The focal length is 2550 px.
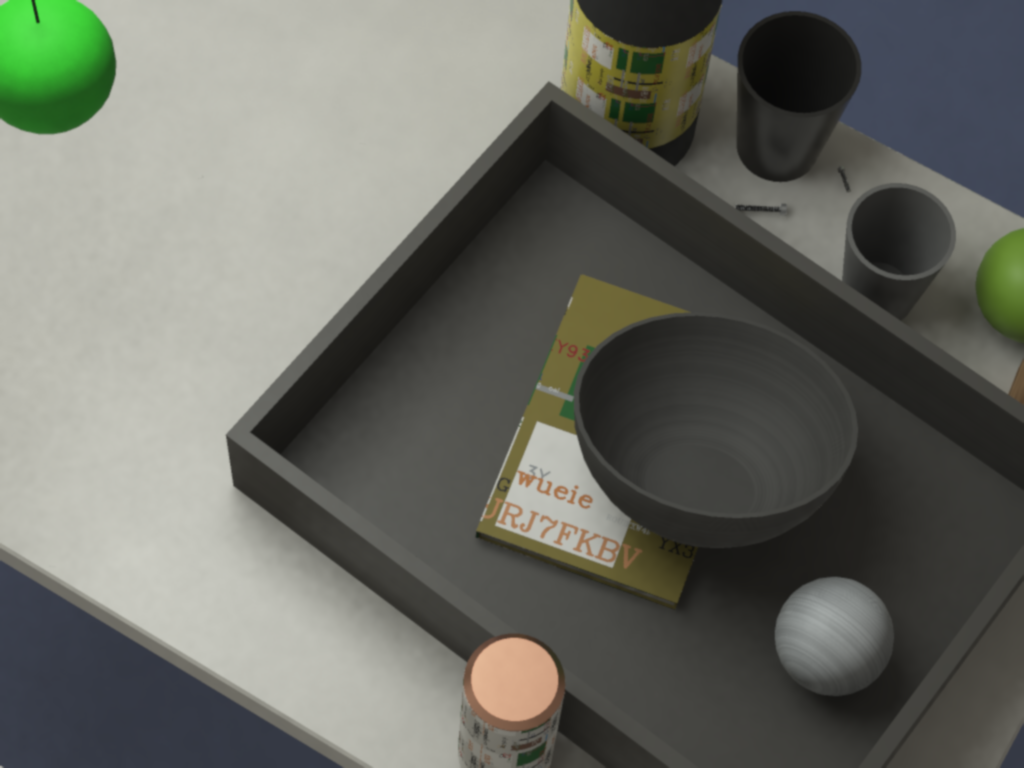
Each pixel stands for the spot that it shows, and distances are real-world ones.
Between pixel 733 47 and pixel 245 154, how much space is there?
0.890 m

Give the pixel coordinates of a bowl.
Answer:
[712, 428]

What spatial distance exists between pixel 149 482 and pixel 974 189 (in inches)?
42.25

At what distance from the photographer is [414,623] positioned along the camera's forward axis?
4.837ft

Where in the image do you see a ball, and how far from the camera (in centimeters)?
(834, 636), 141.0 centimeters

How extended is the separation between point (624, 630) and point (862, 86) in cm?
102.9

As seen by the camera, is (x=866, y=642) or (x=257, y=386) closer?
(x=866, y=642)

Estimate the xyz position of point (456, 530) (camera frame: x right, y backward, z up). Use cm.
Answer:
(-3.3, -149.6, -8.6)

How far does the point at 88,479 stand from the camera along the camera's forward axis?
4.933 feet

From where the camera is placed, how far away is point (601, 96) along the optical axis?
152.4cm

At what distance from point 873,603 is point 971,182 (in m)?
0.988

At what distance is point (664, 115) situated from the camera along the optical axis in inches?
60.50

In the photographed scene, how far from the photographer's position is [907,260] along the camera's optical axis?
1.568 metres

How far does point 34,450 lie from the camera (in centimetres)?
151.0

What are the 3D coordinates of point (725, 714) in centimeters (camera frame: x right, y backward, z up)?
(12.2, -145.6, -18.8)

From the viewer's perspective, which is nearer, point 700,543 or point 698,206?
point 700,543

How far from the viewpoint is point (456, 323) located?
1.553 meters

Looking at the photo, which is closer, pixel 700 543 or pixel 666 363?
pixel 700 543

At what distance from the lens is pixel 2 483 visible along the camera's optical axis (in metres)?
1.500
